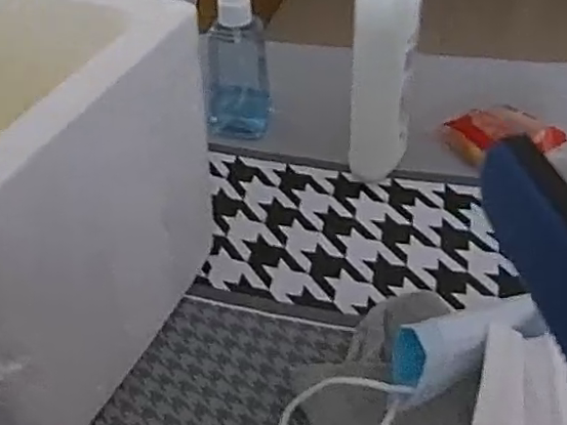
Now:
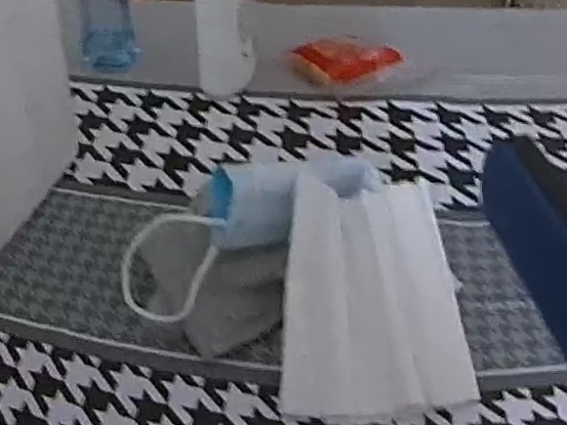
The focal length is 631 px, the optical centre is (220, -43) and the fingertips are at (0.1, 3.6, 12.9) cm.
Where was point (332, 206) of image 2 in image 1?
[517, 352]
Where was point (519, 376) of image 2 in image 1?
out of view
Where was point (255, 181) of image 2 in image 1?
[447, 343]
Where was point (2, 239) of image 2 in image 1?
[130, 363]
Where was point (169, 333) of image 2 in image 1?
out of view
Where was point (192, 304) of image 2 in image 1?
out of view
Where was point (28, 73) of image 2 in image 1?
[170, 182]
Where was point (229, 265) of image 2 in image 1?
[402, 423]
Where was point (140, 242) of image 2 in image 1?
[304, 397]
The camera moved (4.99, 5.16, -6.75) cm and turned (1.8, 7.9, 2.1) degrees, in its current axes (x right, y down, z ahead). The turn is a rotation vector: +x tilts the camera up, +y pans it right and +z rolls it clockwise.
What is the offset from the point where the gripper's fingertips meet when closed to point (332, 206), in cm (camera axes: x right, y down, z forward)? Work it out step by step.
Match in image 1: (517, 352)
Lens distortion: too large to triangulate
Depth ≈ 28.3 cm
Right of the camera ≈ 5.4 cm
Down from the camera ≈ 12.0 cm
From the fingertips = (right, down, depth) - fingertips = (5.4, 12.0, 28.3) - (0.1, 3.6, 12.9) = (5.3, 8.4, 15.4) cm
Between the fingers? no
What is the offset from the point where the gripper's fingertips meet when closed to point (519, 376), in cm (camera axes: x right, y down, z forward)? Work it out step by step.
Match in image 1: out of view, so can't triangulate
Depth ≈ 21.3 cm
Right of the camera ≈ 13.4 cm
Down from the camera ≈ 18.9 cm
From the fingertips = (right, down, depth) - fingertips = (13.4, 18.9, 21.3) - (0.1, 3.6, 12.9) = (13.3, 15.3, 8.4) cm
Between the fingers? no
